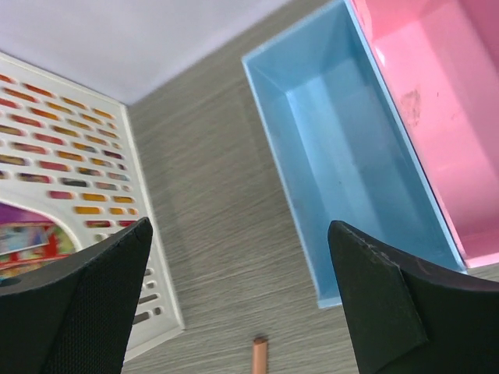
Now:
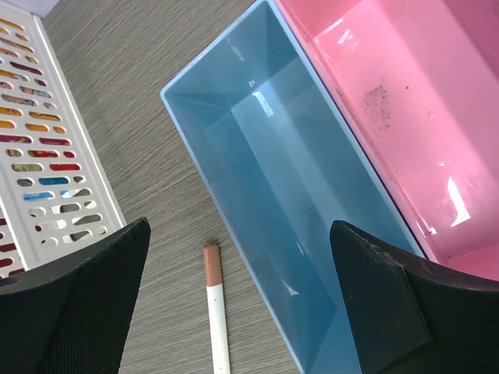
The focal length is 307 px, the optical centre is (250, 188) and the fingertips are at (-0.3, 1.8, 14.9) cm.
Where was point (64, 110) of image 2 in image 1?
[137, 191]
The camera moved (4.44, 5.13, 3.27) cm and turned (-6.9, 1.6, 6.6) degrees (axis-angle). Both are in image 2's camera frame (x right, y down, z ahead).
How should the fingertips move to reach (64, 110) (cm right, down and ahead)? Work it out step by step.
Same point in image 1: (137, 191)
Lens distortion: small
Corrected for the turn = (137, 191) rotated by (6.9, -1.6, -6.6) degrees = (126, 168)
Disparity in x = 126 - 64 = 62 px
Pixels from centre = 126 - 250 = -124 px
Depth = (focal length · move right - pixels from centre · move ahead) / disparity = (307 · 4.44 - (-124) · 3.27) / 62 = (1363.08 - (-405.48)) / 62 = 1768.56 / 62 = 28.5 cm
Right of the camera ≈ -17.5 cm
Down from the camera ≈ -7.4 cm
Offset = (right, down, depth) - fingertips = (-17.5, -7.4, 28.5) - (-0.3, 1.8, 14.9) = (-17.2, -9.2, 13.6) cm
Between the fingers? no
